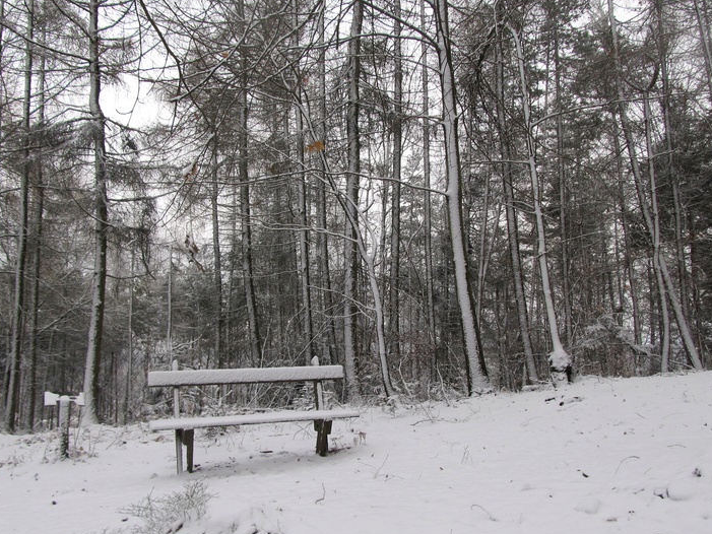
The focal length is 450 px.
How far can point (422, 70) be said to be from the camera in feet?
25.8

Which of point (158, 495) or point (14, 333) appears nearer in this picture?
point (158, 495)

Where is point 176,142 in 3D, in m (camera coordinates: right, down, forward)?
(-1.40, -0.97, 3.55)

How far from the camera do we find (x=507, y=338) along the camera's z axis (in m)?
13.5

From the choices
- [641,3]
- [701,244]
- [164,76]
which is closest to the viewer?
[164,76]

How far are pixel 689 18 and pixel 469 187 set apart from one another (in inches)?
198

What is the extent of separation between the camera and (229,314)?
13966mm

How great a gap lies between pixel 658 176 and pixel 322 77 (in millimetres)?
7409

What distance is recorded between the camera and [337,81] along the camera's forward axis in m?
9.52

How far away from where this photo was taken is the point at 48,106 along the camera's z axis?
27.3 ft

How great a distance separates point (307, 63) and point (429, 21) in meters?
3.45

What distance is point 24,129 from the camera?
749 centimetres

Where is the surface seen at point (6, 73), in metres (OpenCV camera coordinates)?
(-5.84, -3.23, 7.62)

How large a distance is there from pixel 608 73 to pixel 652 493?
8.46 metres

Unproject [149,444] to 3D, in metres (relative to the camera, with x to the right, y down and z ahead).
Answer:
(-2.42, 2.08, 5.23)

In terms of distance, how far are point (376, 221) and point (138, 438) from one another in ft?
29.6

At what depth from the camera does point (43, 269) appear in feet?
32.3

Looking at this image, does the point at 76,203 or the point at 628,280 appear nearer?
the point at 76,203

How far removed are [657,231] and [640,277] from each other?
165 inches

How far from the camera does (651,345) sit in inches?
472

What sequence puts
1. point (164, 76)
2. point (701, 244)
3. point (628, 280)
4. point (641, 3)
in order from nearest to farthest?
point (164, 76) → point (641, 3) → point (701, 244) → point (628, 280)

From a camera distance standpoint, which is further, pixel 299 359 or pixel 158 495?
pixel 299 359

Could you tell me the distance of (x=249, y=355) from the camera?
44.0 ft
